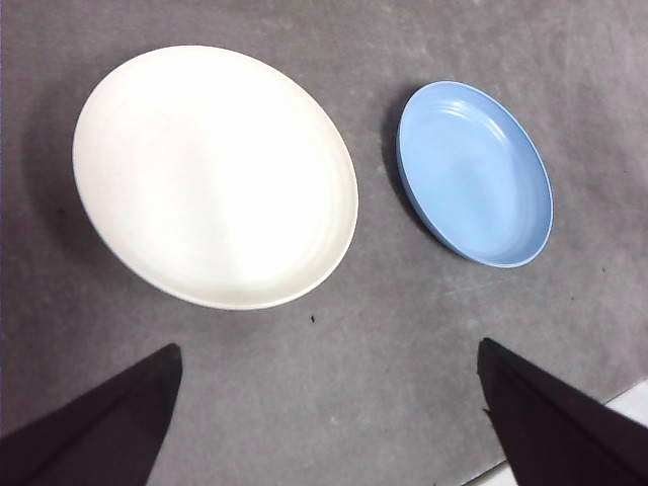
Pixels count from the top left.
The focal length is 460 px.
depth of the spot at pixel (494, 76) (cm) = 56.7
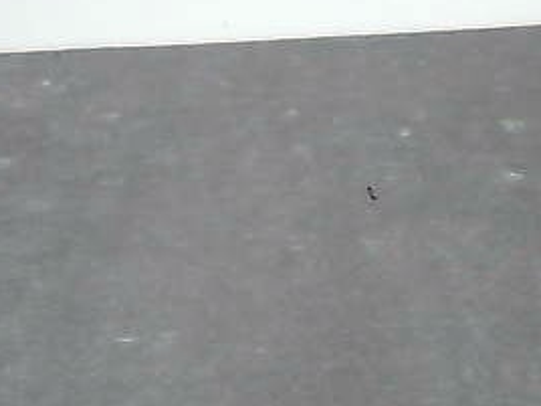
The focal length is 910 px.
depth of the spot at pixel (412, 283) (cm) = 39.7
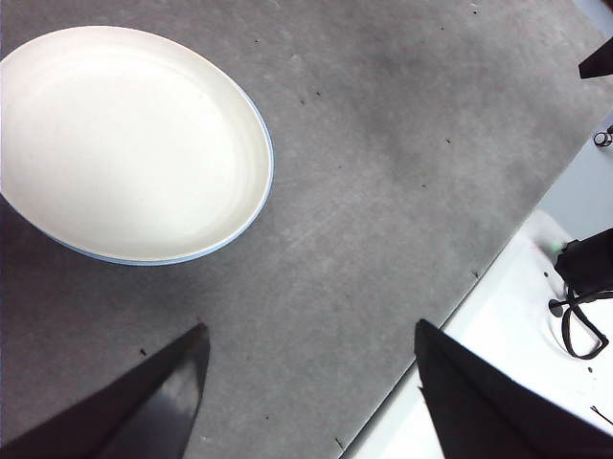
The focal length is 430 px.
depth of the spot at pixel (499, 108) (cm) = 56.9
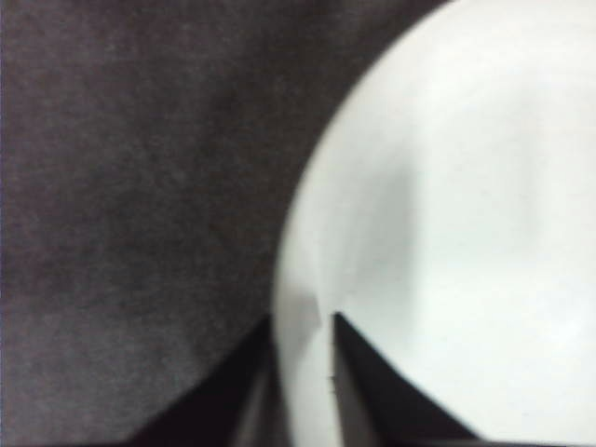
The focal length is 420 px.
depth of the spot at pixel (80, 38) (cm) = 12.3
